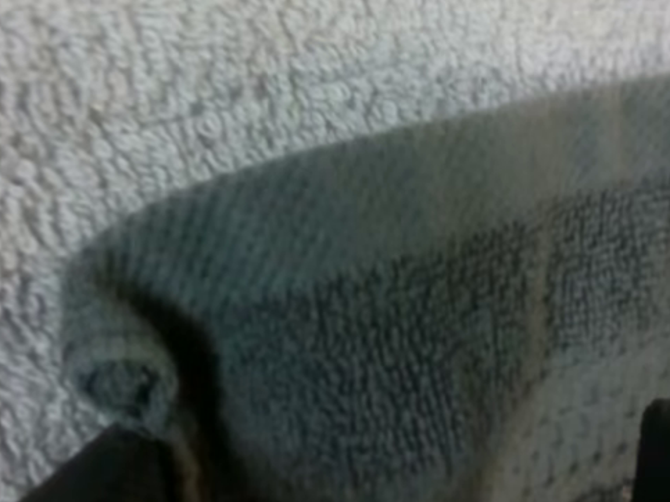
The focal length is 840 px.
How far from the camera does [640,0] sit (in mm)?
147

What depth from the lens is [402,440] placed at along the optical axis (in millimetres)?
110

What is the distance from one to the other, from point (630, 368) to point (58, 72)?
3.55 inches

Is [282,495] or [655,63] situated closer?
[282,495]

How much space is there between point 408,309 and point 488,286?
13mm

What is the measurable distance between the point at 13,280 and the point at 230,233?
0.095 feet

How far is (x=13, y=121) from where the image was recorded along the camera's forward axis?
105 millimetres

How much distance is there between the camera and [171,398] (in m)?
0.093

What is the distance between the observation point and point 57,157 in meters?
0.108

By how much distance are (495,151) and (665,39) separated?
5.6cm

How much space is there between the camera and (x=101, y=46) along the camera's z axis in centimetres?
10.9

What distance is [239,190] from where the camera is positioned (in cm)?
10.2

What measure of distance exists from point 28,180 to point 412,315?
0.051 m

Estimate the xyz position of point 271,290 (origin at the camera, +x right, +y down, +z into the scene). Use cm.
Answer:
(-0.8, 0.5, 10.1)

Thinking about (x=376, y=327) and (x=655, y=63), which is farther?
(x=655, y=63)

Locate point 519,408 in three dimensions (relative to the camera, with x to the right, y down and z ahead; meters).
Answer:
(0.026, 0.022, 0.118)

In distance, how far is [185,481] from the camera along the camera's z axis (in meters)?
0.095

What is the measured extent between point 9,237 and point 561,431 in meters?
0.079

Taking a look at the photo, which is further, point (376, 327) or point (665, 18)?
point (665, 18)

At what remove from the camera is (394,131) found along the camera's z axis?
0.385ft

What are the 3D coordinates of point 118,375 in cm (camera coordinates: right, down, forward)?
(-2.3, 1.3, 9.2)
